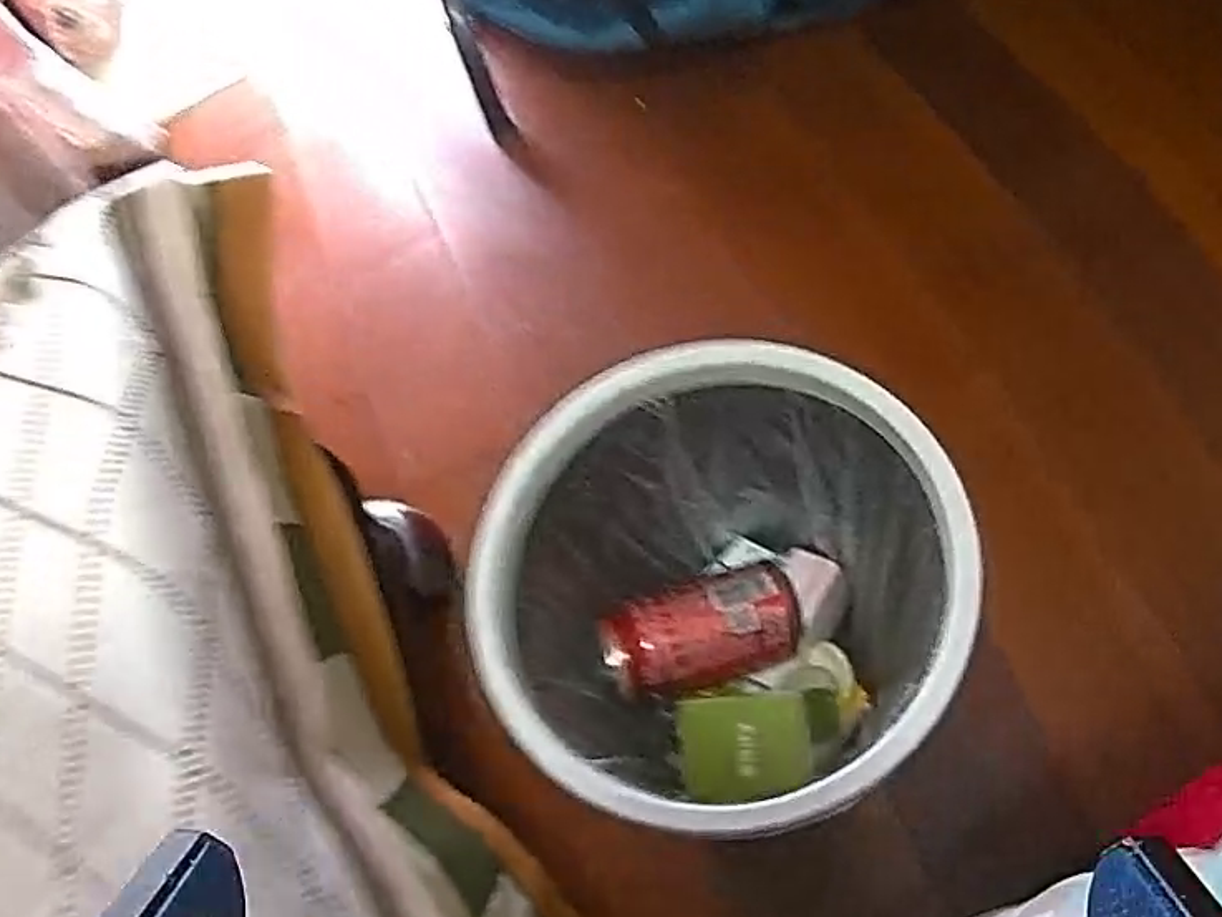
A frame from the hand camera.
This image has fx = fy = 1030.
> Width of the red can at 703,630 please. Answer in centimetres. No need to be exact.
About 6 cm
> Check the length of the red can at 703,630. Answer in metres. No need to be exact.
About 0.12 m
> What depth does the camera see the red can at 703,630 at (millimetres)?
About 611 mm
